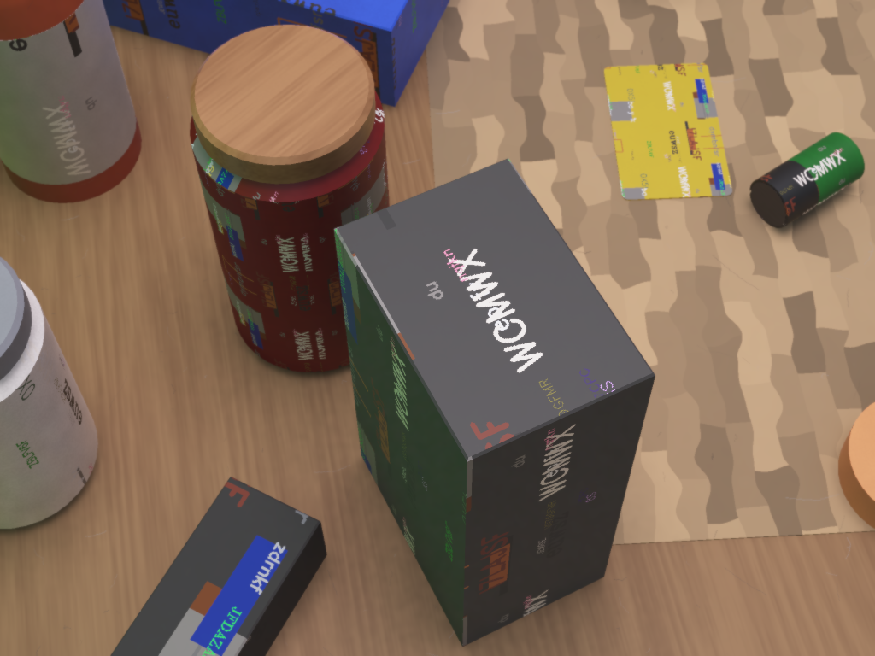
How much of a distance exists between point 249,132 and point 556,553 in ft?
0.633

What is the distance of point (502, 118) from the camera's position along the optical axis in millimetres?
702

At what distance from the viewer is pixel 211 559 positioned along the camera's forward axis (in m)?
0.541

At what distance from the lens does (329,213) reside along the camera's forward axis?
1.720 ft

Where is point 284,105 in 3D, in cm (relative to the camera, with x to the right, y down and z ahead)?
(-5.6, -8.2, 51.0)

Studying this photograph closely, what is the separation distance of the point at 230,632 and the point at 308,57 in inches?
8.63

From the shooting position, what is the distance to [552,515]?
485 millimetres

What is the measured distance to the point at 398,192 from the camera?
67.9 cm

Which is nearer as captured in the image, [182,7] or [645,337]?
[645,337]

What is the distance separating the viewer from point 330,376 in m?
0.625

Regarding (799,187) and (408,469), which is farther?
(799,187)

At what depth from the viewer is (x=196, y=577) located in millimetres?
537

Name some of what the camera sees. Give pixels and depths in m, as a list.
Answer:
- card [666,132]: 0.695 m
- jar [287,182]: 0.506 m

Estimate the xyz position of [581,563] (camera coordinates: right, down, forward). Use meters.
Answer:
(0.056, 0.092, 0.543)

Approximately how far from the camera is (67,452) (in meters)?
0.564

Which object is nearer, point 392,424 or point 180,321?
point 392,424

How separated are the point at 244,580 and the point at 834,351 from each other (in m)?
0.284

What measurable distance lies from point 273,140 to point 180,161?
0.202 metres
